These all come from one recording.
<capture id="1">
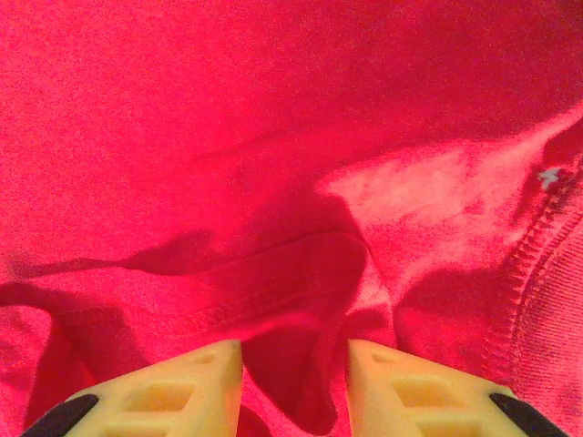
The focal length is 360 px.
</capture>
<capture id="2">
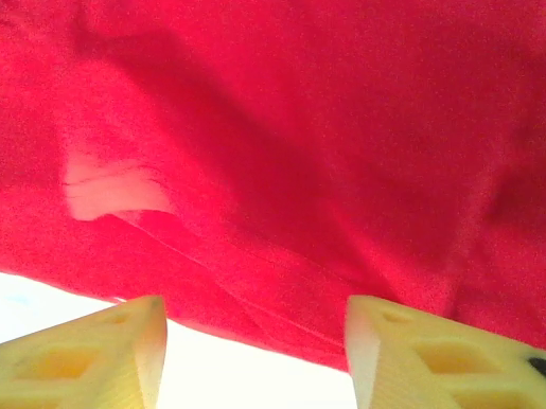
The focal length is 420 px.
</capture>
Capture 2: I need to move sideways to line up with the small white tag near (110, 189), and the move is 6 centimeters left.
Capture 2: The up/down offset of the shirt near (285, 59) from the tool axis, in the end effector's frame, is 4 centimeters up.
